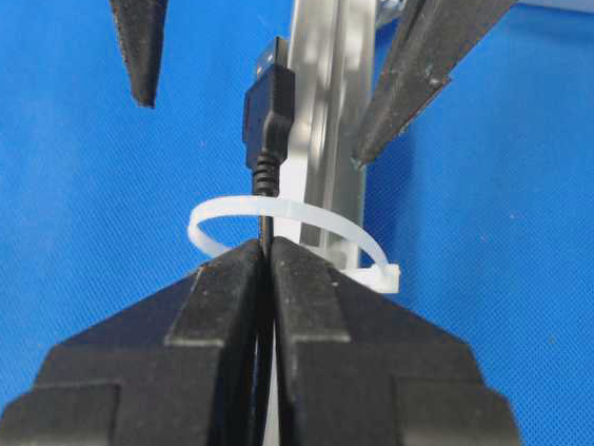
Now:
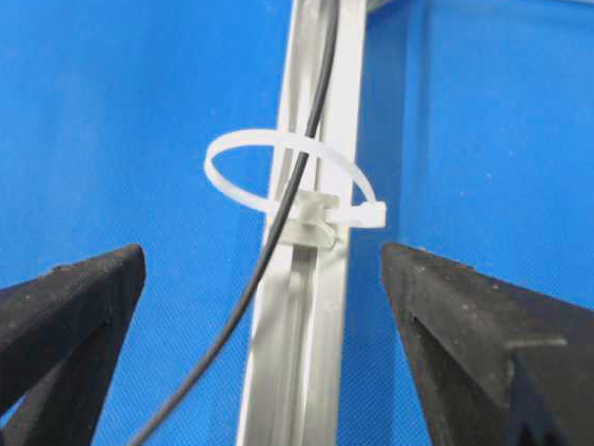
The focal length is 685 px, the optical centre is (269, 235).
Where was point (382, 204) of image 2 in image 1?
[395, 266]
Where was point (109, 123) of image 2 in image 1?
[82, 153]
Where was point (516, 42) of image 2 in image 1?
[541, 58]
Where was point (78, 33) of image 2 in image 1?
[48, 47]
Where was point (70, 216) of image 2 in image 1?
[36, 263]
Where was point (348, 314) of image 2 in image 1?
hidden
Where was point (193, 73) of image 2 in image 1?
[178, 94]
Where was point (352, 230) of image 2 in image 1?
hidden
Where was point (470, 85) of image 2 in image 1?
[489, 109]
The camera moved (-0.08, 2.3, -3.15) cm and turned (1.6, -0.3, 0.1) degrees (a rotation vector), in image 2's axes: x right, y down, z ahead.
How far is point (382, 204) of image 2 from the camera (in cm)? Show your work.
Same point in image 1: (395, 266)
Lens distortion: small
With the camera's turn undone = (395, 266) rotated by (-1.6, 0.3, -0.1) degrees = (399, 285)
Disparity in y = 285 − 204 = 81 px
Pixels from centre = 285 − 235 = 50 px
Depth = (focal length × move down − pixels from centre × move ahead) ÷ disparity = (685 × 2.3 − 50 × (-3.15)) ÷ 81 = (1575.5 − (-157.5)) ÷ 81 = 1733 ÷ 81 = 21.4 cm
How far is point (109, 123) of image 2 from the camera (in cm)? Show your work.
Same point in image 1: (82, 153)
Lens distortion: small
With the camera's turn undone = (82, 153) rotated by (-1.6, 0.3, -0.1) degrees = (86, 173)
Disparity in y = 173 − 123 = 50 px
Pixels from centre = 173 − 235 = -62 px
Depth = (focal length × move down − pixels from centre × move ahead) ÷ disparity = (685 × 2.3 − (-62) × (-3.15)) ÷ 50 = (1575.5 − 195.3) ÷ 50 = 1380.2 ÷ 50 = 27.6 cm
